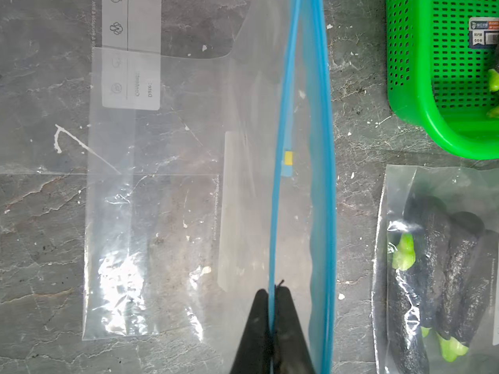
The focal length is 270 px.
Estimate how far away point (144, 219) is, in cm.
26.7
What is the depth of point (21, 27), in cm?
23.9
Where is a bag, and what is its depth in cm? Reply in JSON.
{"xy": [475, 264], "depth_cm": 30.5}
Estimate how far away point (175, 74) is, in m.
0.265
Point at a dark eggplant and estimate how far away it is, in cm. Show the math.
Position in the image: (467, 226)
Endpoints: (452, 331), (468, 212)
Size in the image = √((468 - 452)² + (331 - 212)²) = 120 px
Real size ≈ 13.4 cm
Distance = focal length · real size / size in the image = 270 · 13.4 / 120 = 30.1 cm
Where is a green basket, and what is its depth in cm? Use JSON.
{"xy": [425, 32], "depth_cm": 20.5}
